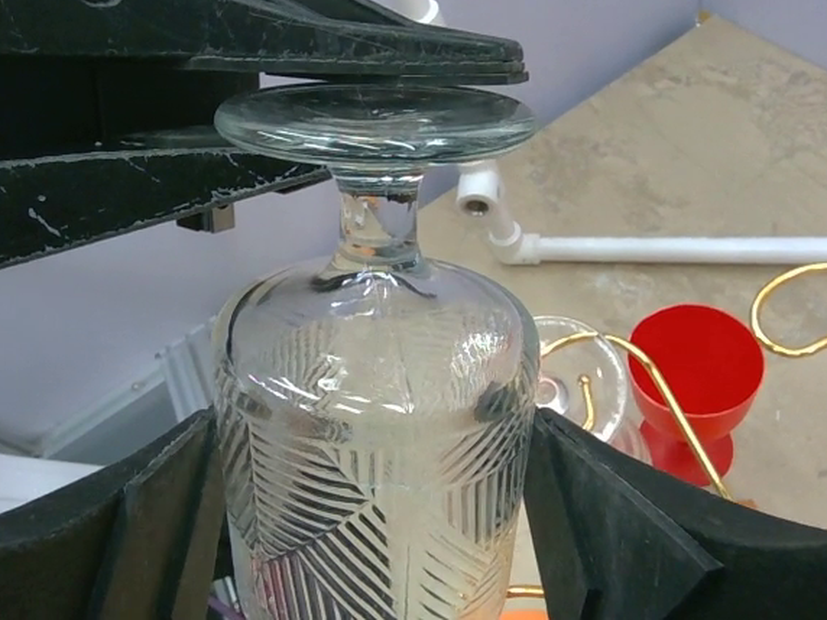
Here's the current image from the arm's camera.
[request] Tell me the sideways distance I'd have to cover to line up with the gold hook at (683, 421). I need it in metres.
[reply] Right 0.189 m.
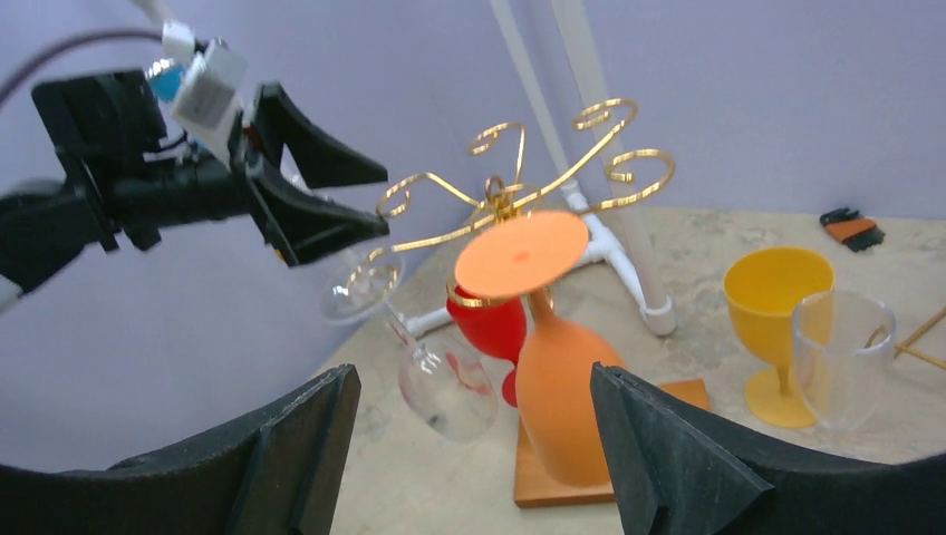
[request] Tell me the sideways distance I'd have to cover to line up with the red goblet at (491, 326). I need it in metres.
[reply] Right 0.013 m.
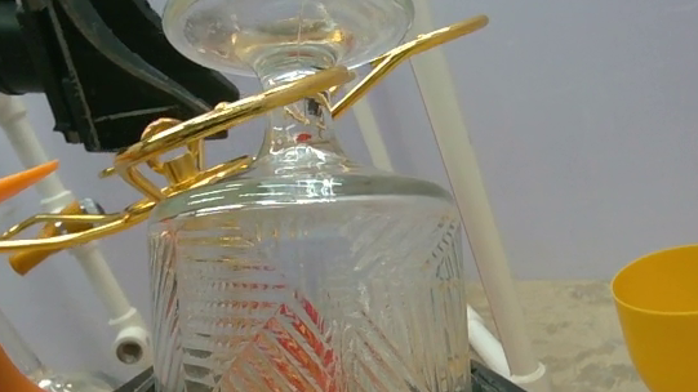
[request] Tell me the sideways distance I'd have to cover to line up with the yellow goblet at (666, 288). I need it in metres.
[reply] Right 0.217 m.
